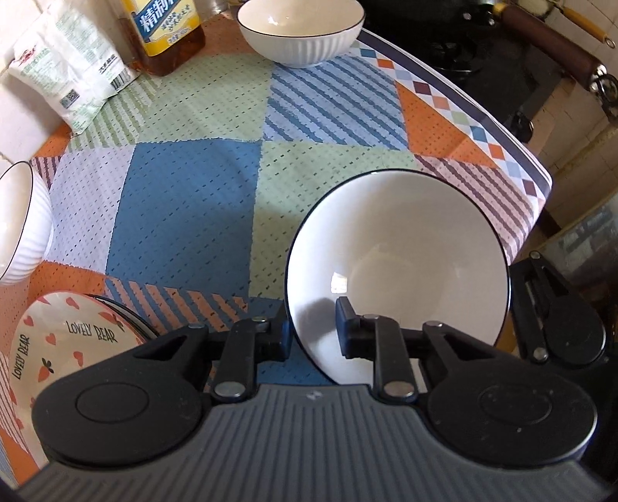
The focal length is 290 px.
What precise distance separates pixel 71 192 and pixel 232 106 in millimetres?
187

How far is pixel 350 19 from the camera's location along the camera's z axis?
0.714 feet

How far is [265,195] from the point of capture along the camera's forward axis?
21.0 cm

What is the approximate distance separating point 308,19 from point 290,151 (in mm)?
165

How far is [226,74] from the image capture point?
254 millimetres

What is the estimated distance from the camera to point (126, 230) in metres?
0.201

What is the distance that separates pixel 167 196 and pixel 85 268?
10.0cm

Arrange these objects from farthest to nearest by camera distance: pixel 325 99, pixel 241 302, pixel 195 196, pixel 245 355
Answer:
pixel 325 99, pixel 195 196, pixel 241 302, pixel 245 355

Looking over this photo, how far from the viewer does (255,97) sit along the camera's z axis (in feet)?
0.795

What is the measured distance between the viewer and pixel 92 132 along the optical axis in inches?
9.29

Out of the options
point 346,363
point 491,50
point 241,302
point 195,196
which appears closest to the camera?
point 346,363

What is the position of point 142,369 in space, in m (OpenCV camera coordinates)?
(-0.045, 0.035, 0.062)

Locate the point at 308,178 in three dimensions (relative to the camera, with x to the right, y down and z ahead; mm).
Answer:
(-4, -46, 215)

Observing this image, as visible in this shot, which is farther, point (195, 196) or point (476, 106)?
point (476, 106)

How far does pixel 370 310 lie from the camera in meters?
0.163

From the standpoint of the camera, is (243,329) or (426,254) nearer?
(243,329)

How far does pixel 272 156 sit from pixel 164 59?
0.611ft

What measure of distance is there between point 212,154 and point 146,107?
0.377ft

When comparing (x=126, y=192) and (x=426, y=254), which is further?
(x=126, y=192)

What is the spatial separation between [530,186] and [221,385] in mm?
296

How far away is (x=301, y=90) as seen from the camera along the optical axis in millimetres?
244

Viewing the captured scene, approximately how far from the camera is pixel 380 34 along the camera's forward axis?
11.64 inches

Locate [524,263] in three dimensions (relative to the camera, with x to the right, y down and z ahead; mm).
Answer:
(144, 17, 159)
